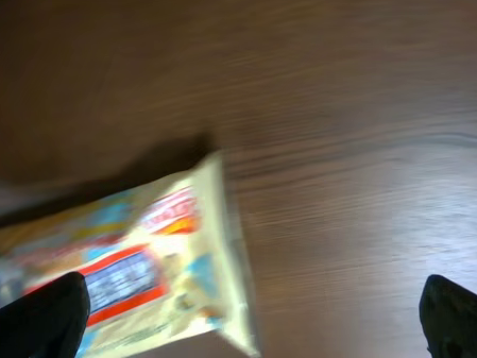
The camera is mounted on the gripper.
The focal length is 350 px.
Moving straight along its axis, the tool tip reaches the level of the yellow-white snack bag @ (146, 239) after 10 cm.
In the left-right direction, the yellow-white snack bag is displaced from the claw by 7 cm to the left.
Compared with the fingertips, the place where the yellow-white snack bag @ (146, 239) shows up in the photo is higher.
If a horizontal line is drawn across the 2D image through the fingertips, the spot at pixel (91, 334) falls below it.
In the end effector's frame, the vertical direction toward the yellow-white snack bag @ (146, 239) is down.
